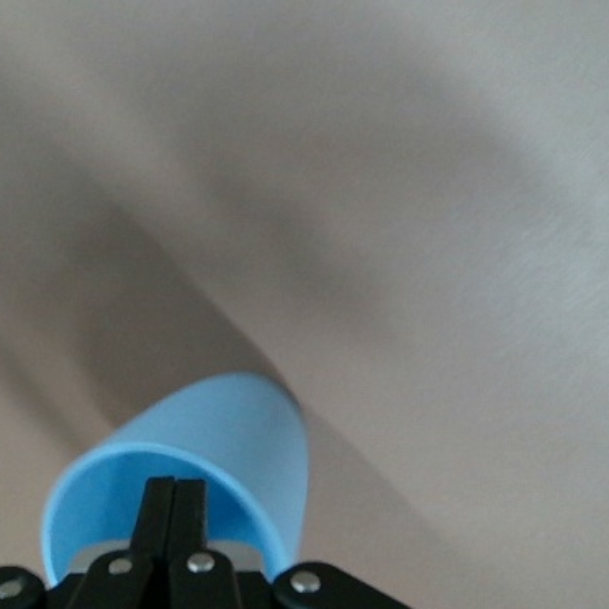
Is the cup found on the right side of the jaws from the camera's view? Reply YES or NO. YES
what's the forward distance to the cup from the fingertips along the approach axis About 4 cm, forward only.
